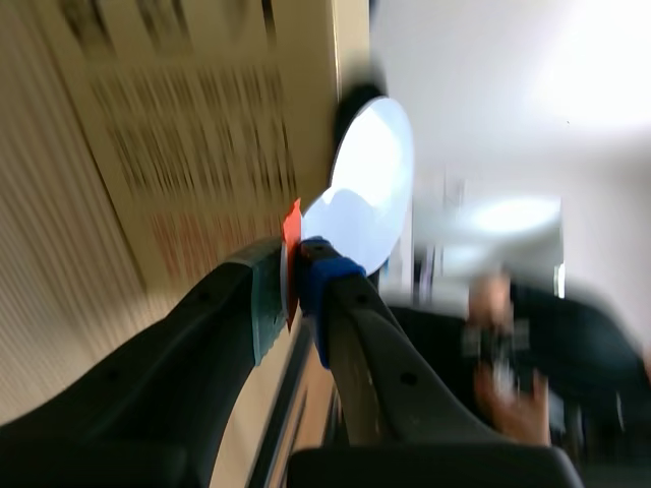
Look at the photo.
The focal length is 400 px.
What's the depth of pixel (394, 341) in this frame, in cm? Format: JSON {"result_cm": 7.6}
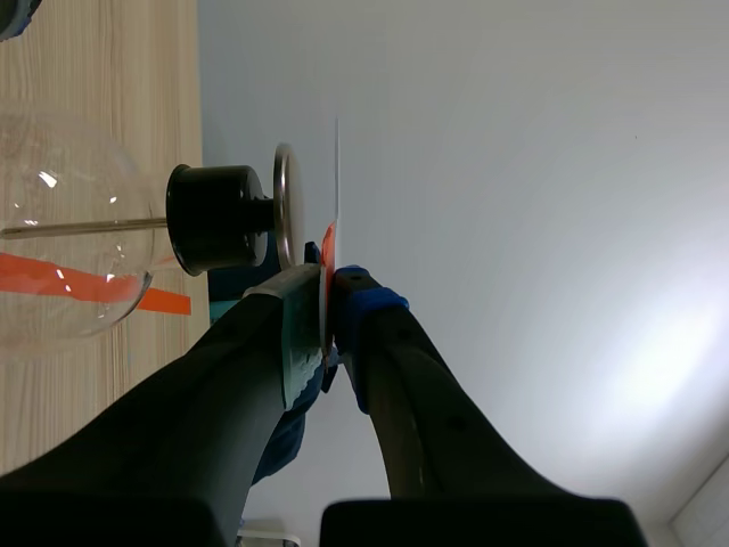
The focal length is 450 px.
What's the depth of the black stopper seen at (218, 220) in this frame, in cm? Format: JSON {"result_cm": 14.4}
